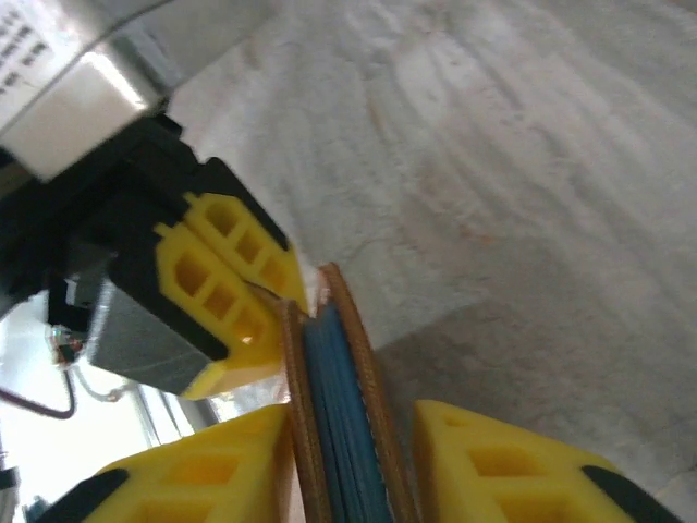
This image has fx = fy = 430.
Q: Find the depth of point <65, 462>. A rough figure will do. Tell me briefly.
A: Roughly 45 centimetres.
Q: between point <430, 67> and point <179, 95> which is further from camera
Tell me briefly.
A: That's point <179, 95>.
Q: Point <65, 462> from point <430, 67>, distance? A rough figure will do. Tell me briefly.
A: They're about 53 centimetres apart.
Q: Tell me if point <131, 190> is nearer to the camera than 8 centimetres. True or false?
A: False.
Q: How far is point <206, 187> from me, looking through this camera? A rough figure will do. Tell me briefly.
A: About 13 centimetres from the camera.
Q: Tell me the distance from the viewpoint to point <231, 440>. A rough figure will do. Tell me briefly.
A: Roughly 7 centimetres from the viewpoint.
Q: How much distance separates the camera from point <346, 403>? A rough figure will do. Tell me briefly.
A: About 8 centimetres.
